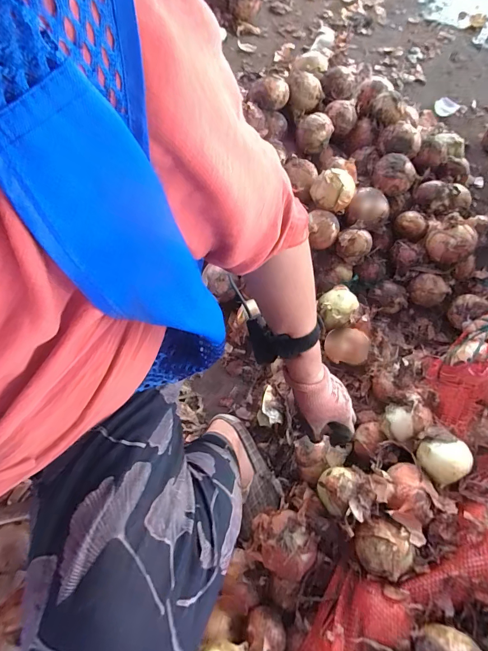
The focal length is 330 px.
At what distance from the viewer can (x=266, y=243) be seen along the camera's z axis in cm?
29.2

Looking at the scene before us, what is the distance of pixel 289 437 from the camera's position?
2.119 ft

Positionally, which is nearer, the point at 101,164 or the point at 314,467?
the point at 101,164

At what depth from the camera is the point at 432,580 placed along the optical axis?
0.45 meters

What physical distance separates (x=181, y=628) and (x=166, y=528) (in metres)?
0.06

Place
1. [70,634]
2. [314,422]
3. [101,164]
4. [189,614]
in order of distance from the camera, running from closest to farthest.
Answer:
[101,164] → [70,634] → [189,614] → [314,422]

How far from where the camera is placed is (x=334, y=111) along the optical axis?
2.363ft

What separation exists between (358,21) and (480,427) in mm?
1282

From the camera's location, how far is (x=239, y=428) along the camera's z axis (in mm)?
656

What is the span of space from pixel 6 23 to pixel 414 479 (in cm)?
59.8

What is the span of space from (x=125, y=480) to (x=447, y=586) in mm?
441

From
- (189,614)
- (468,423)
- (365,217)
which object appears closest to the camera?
(189,614)

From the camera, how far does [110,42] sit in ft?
0.38

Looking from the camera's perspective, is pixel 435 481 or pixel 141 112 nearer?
pixel 141 112

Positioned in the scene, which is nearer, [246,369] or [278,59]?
[246,369]

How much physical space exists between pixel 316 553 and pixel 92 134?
24.08 inches

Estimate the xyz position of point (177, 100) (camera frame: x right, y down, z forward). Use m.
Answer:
(-0.029, -0.101, 0.143)

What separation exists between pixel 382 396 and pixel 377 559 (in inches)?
9.57

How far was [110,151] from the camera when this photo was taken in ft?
0.42

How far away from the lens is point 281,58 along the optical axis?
0.99 m

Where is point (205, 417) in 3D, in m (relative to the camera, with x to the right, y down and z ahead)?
(-0.076, 0.185, 0.702)

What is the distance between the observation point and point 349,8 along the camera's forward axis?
1.04 metres

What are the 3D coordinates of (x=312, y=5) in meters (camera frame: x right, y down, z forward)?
(0.238, -1.099, 1.066)
